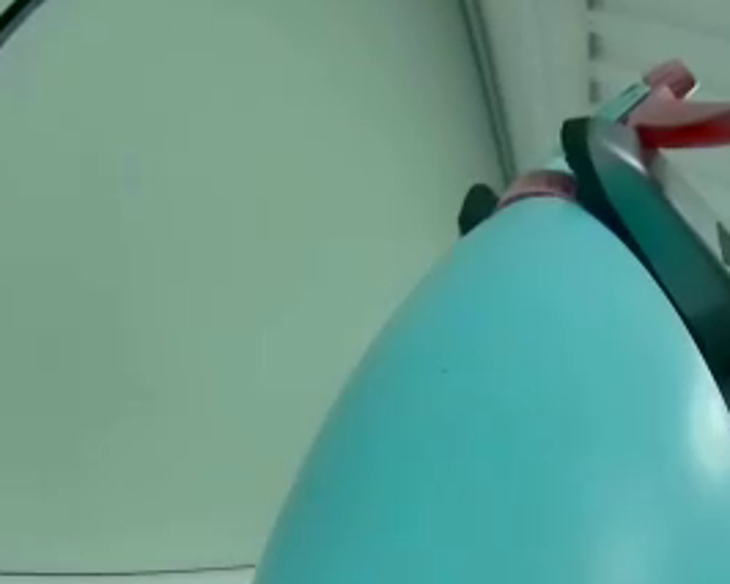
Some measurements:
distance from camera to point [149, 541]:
3.6 ft
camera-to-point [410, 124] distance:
4.9 ft
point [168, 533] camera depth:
3.8 ft
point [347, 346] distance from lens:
5.2 ft
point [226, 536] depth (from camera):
4.4 ft
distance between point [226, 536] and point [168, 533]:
0.8 ft
